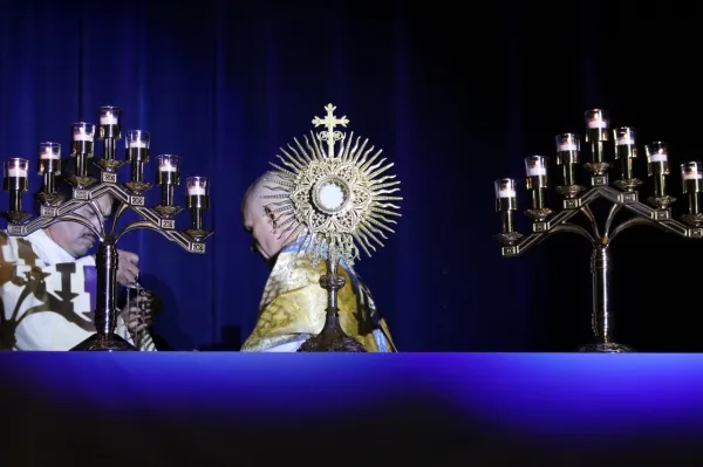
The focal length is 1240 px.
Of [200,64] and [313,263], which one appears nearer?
[313,263]

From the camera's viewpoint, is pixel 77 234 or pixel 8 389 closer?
pixel 8 389

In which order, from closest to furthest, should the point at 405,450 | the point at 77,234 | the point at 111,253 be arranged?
the point at 405,450 < the point at 111,253 < the point at 77,234

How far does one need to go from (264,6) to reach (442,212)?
3.15 ft

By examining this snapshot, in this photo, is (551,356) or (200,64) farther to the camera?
(200,64)

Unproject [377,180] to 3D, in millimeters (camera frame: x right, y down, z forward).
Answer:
(62, -124, 2906)

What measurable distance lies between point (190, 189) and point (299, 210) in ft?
0.93

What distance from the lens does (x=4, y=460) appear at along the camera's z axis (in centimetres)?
149

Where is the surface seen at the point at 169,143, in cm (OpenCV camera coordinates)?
(-62, -31, 421)

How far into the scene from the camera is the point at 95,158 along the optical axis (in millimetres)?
3643

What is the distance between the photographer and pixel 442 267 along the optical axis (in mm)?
4398

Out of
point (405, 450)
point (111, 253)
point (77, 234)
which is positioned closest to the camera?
point (405, 450)

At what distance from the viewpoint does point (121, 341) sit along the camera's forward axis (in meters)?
2.79

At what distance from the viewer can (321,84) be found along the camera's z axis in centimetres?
433

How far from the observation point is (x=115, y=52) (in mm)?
4145

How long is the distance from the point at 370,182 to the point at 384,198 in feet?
0.17

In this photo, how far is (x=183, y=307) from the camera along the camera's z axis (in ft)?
13.9

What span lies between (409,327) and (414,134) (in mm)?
682

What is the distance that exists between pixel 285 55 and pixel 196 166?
497mm

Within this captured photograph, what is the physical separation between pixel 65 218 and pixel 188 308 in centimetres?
133

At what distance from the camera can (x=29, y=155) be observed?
4098 millimetres

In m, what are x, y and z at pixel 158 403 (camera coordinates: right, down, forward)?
(-0.24, 0.22, 1.57)

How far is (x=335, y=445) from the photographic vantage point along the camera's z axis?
1499 millimetres
